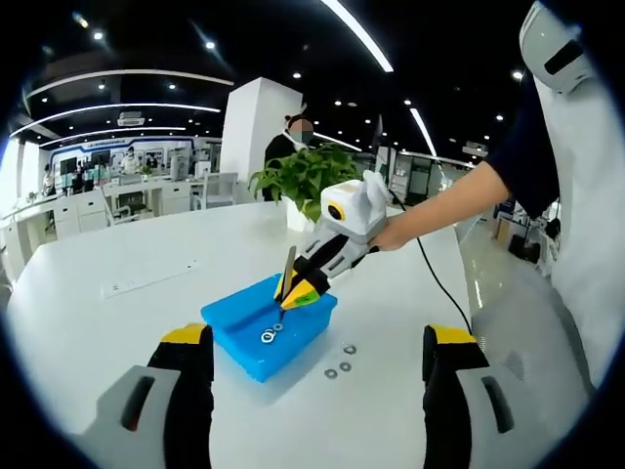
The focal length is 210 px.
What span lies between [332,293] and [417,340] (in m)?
0.192

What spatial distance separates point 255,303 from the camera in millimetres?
312

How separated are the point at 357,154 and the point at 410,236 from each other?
18.889 feet

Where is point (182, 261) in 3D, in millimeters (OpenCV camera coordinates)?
(-338, 65, 437)

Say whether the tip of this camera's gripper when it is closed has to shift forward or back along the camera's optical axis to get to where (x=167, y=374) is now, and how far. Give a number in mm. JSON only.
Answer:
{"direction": "back", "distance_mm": 67}

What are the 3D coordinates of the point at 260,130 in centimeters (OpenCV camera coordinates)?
(-90.4, -168.7, 292.8)

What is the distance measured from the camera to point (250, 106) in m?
2.771

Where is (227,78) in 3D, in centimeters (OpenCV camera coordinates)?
(-165.8, -290.4, 273.1)

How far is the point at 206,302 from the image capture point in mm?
318

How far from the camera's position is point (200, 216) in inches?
34.08

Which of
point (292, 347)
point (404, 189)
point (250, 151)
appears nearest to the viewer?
point (292, 347)

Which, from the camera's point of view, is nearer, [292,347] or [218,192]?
[292,347]

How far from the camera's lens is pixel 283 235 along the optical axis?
0.718m

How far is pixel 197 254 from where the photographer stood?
0.490 meters

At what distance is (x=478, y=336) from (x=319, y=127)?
5.779 meters

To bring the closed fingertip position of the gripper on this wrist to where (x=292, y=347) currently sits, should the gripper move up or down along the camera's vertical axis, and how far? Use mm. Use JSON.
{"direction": "down", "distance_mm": 79}

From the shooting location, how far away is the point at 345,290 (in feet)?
1.378

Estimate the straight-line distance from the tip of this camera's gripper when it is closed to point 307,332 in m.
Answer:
0.152

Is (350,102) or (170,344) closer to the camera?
(170,344)

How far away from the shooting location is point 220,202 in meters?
2.410

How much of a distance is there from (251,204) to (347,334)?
1093 millimetres

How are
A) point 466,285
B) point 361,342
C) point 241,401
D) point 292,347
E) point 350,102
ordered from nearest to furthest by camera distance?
point 241,401 → point 292,347 → point 361,342 → point 466,285 → point 350,102

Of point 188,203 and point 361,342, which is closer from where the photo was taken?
point 361,342

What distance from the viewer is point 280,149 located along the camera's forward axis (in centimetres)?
151.4

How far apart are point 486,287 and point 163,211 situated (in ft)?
14.210

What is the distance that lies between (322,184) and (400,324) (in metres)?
0.487

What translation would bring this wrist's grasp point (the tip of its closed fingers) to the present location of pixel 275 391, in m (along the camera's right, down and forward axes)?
(-0.050, 0.120, 0.068)
